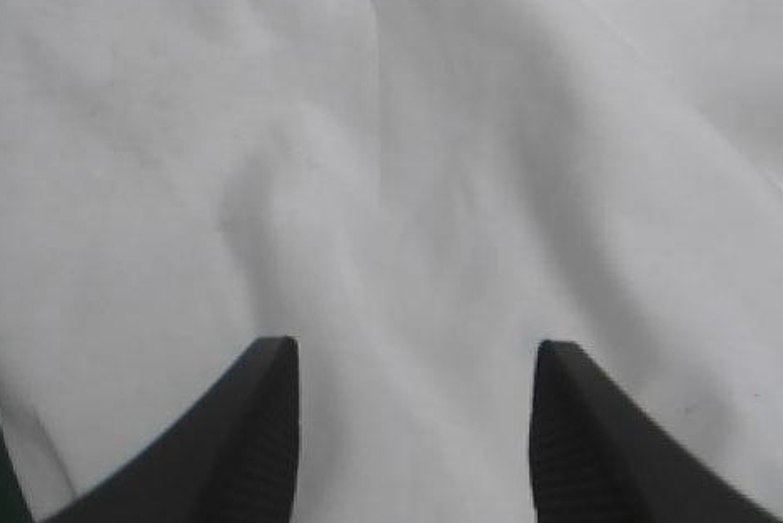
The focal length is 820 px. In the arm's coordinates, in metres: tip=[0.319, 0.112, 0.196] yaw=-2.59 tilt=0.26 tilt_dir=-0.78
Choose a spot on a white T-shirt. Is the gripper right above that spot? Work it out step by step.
White T-shirt: pixel (416, 96)
Where the gripper would land: (433, 254)
Error right in the picture ≈ -0.006 m
Error up in the picture ≈ 0.044 m
Picture right, in the arm's axes = (cos(yaw), sin(yaw)) = (cos(-2.59), sin(-2.59)) = (-0.852, -0.524)
Picture up, in the arm's axes = (-sin(yaw), cos(yaw)) = (0.524, -0.852)
Move = error right · picture right + error up · picture up = -0.006 · (-0.852, -0.524) + 0.044 · (0.524, -0.852) = (0.028, -0.034) m
New position = tip + move = (0.319, 0.112) + (0.028, -0.034) = (0.347, 0.078) m
Distance to move = √(0.028² + (-0.034)²) = 0.044 m
Lined up (within 0.02 m)? 0.044 ≥ 0.02, so no
